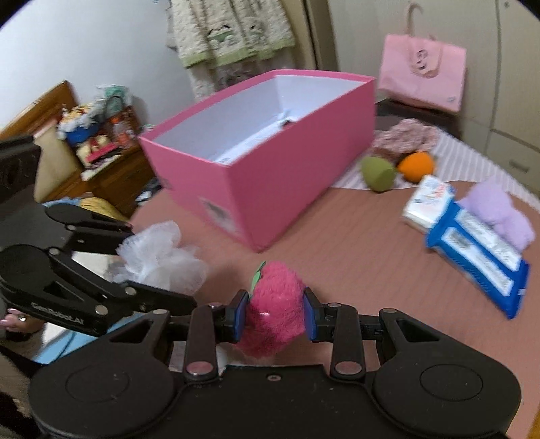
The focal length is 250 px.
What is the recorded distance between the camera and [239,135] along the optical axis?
0.419m

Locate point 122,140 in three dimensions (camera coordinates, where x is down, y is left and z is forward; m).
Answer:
(-0.503, 0.767, 1.046)

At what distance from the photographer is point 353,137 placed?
310 mm

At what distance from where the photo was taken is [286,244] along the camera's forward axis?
263 mm

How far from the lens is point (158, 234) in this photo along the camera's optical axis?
0.576 feet

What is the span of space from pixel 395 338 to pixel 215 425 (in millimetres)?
57

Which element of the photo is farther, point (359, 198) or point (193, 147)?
point (193, 147)

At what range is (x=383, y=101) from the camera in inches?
32.39

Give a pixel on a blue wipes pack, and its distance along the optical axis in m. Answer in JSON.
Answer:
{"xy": [479, 250], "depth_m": 0.184}

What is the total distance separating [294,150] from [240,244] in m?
0.115

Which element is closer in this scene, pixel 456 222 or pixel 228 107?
pixel 456 222

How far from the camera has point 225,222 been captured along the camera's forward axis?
0.851 ft

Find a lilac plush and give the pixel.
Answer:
[500,216]

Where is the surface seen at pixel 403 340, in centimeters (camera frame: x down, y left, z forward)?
(3.0, -3.9, 6.5)

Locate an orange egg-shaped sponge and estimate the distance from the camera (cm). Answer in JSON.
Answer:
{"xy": [415, 165], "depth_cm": 27.0}

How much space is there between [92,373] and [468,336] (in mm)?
245

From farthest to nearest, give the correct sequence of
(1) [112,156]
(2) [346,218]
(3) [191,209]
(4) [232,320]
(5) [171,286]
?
(1) [112,156] > (3) [191,209] > (2) [346,218] > (5) [171,286] > (4) [232,320]

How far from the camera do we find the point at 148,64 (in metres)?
1.125

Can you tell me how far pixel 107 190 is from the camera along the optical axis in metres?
1.070

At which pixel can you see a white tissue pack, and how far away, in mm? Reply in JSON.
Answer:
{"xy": [429, 203], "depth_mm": 236}

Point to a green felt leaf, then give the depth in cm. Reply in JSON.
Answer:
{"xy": [256, 278], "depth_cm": 15.3}

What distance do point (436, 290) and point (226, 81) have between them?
1699mm
